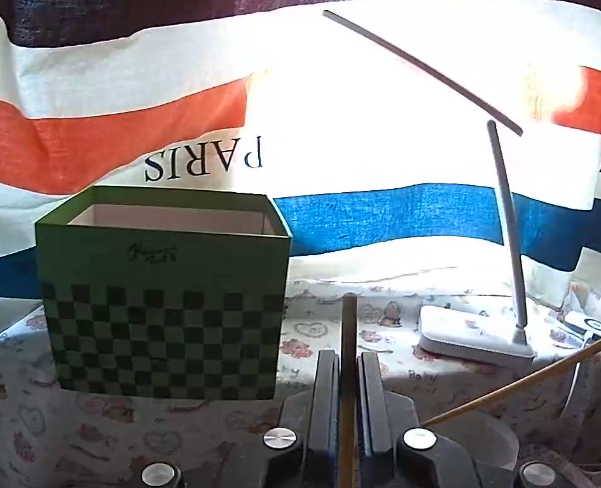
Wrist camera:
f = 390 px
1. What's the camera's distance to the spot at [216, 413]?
Approximately 30.4 cm.
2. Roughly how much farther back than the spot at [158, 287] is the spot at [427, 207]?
Approximately 17.9 cm.
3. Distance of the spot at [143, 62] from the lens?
Approximately 25.3 cm.
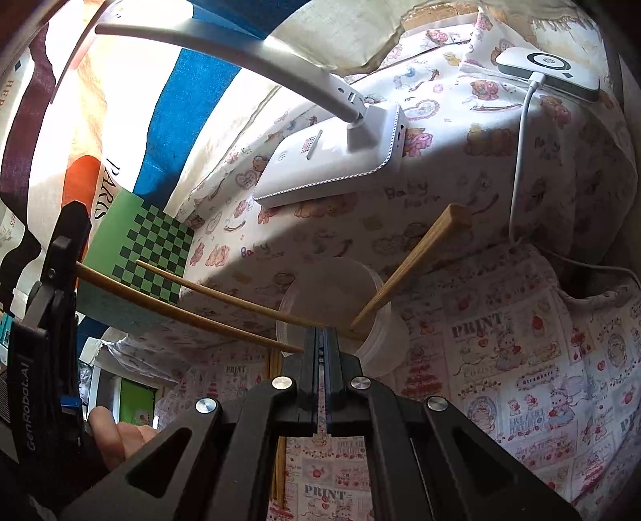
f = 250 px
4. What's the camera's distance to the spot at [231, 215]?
Approximately 26.4 cm.
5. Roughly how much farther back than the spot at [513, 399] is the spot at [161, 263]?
Approximately 12.0 cm.
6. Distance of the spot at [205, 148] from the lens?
Approximately 23.1 cm.
